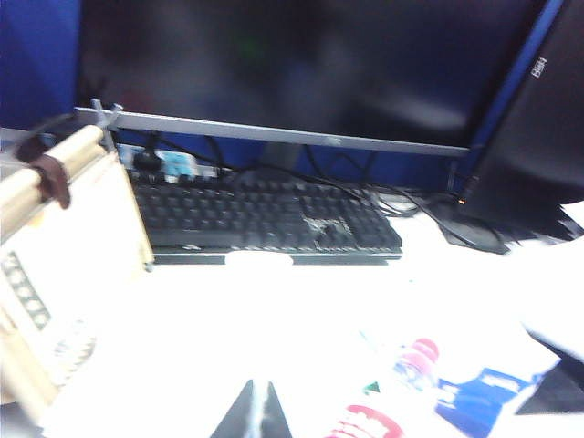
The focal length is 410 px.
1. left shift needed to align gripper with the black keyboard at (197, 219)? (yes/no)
Yes.
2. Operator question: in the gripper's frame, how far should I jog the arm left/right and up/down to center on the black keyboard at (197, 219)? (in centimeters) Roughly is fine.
11 centimeters to the left, 15 centimeters down.
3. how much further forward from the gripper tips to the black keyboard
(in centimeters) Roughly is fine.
36 centimeters.
